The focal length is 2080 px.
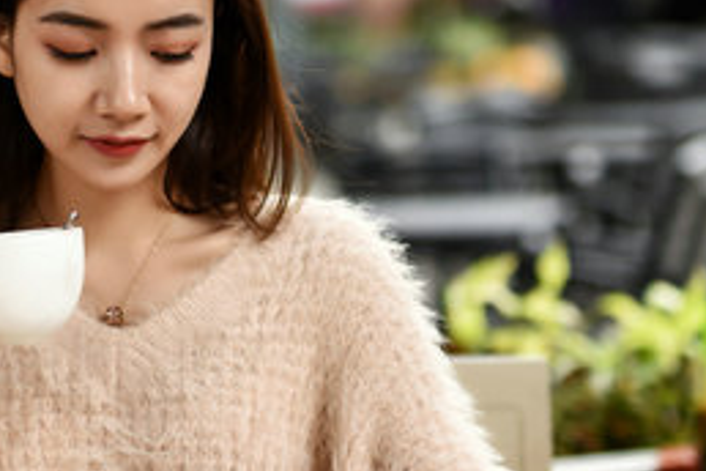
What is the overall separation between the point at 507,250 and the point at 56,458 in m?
5.91

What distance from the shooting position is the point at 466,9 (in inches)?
1141

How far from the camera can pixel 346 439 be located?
7.02 ft

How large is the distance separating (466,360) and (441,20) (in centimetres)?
2307

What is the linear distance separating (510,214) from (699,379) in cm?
382

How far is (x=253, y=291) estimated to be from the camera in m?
2.21

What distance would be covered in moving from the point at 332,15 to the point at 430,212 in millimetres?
20967

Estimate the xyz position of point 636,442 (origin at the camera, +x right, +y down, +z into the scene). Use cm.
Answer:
(56, 41, 417)

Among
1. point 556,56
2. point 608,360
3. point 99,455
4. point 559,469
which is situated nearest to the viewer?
point 99,455

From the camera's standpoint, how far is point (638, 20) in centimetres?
3085

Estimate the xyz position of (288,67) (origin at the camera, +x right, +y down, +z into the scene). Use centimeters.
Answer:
(-23, -61, 753)

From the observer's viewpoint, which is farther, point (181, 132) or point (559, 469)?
point (559, 469)

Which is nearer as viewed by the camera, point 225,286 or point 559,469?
point 225,286

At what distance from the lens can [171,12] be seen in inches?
79.9

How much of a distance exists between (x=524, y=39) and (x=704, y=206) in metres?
19.8

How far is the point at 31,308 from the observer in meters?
1.72

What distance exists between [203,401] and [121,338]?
0.37 feet

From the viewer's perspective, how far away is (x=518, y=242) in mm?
7983

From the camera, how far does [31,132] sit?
7.49ft

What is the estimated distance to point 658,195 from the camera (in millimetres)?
8173

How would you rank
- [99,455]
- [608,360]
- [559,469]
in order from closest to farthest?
1. [99,455]
2. [559,469]
3. [608,360]

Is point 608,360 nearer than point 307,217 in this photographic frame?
No

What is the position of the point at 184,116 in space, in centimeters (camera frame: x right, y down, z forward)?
(-16, -12, 202)
